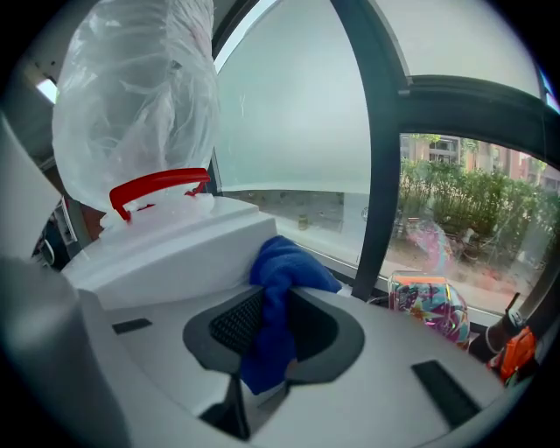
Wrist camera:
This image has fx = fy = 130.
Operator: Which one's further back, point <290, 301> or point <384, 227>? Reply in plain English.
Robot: Point <384, 227> is deeper.
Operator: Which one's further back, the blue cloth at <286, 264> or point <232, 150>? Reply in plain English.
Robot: Point <232, 150> is deeper.
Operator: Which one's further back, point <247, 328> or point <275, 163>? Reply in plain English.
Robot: Point <275, 163> is deeper.
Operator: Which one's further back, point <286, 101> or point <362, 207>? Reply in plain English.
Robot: Point <362, 207> is deeper.
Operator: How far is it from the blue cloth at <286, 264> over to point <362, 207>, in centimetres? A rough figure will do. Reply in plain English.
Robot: They're about 93 cm apart.
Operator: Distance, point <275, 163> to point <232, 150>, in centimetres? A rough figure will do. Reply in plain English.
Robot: About 59 cm.
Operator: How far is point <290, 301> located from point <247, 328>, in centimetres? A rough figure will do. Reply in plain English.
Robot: Just about 4 cm.
